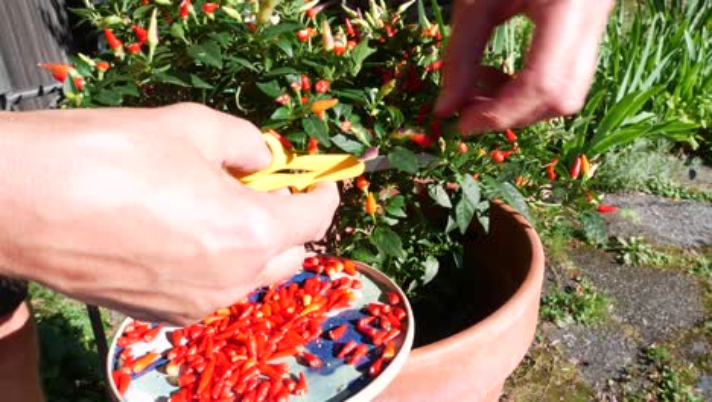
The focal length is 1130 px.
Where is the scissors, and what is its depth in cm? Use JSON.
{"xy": [312, 168], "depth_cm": 89.7}
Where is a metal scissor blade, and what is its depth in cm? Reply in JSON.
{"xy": [387, 165], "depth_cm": 100.2}
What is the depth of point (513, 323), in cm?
101.1
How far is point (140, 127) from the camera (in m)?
0.686
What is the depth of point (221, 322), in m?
0.972
